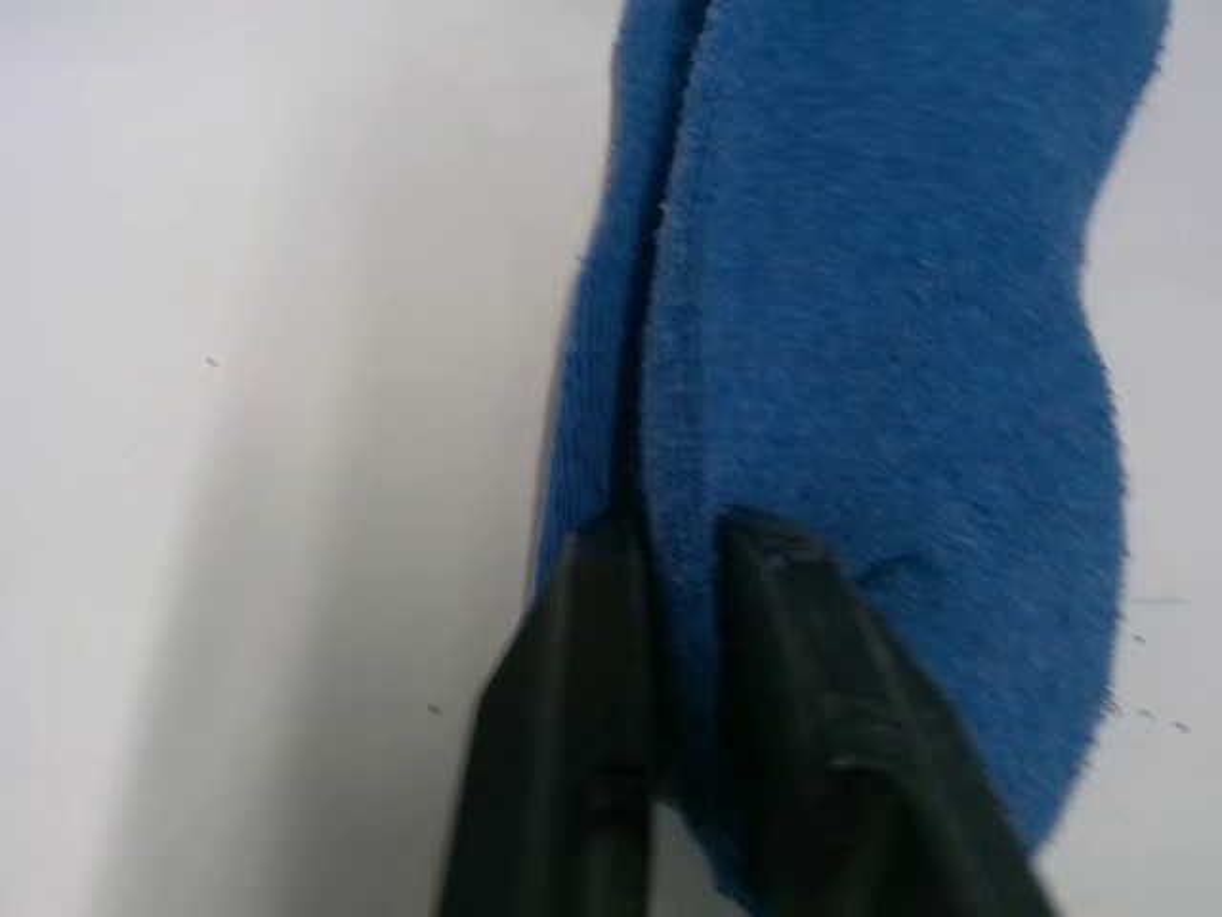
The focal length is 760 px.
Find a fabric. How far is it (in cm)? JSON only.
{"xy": [846, 319], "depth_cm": 10.4}
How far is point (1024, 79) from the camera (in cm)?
11.9
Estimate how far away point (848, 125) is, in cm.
11.1
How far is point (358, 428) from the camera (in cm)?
11.5
